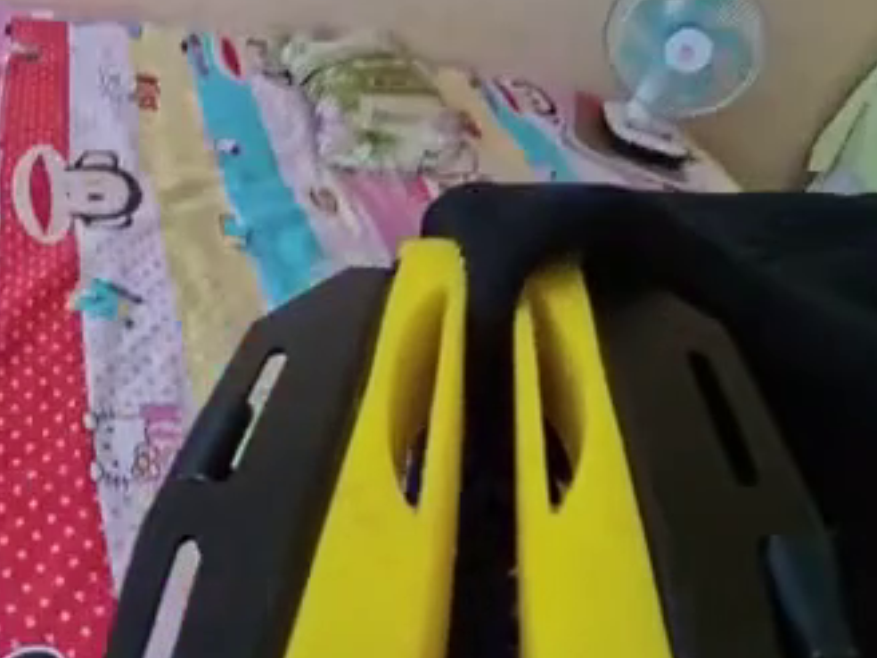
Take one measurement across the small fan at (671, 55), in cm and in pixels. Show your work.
Real size ≈ 31.4 cm
Endpoints: (613, 6), (728, 102)
Size in the image = √((728 - 613)² + (102 - 6)²) = 150 px
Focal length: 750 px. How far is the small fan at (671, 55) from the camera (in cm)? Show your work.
Depth = focal length × real size / size in the image = 750 × 31.4 / 150 = 157.0 cm
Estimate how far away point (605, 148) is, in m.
1.578
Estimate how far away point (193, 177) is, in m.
0.956
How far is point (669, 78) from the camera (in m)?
1.539
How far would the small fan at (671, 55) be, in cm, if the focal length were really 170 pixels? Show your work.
Depth = focal length × real size / size in the image = 170 × 31.4 / 150 = 35.6 cm
